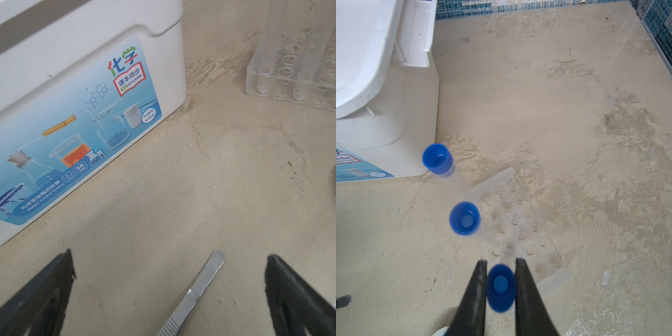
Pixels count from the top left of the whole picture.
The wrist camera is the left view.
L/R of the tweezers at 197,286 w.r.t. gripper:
Right
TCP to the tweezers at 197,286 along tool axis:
0.04 meters
